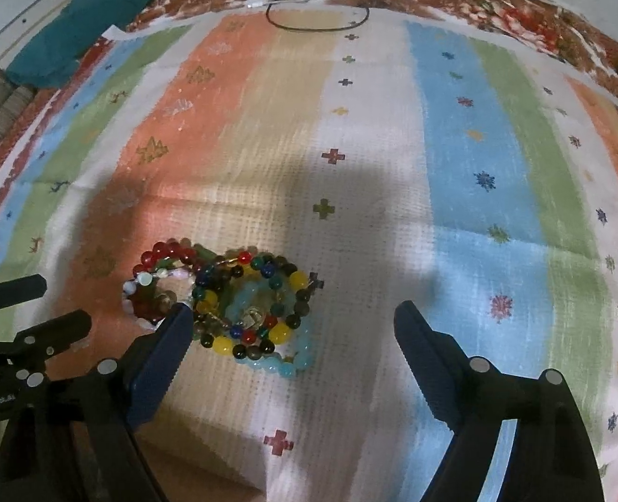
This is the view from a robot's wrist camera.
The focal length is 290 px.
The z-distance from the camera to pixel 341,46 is 312 mm.
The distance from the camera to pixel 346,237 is 209 mm.
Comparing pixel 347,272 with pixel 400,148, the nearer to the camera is pixel 347,272.
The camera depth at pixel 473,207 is 210 mm.
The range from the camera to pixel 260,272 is 202 mm.
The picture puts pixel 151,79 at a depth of 317 mm.
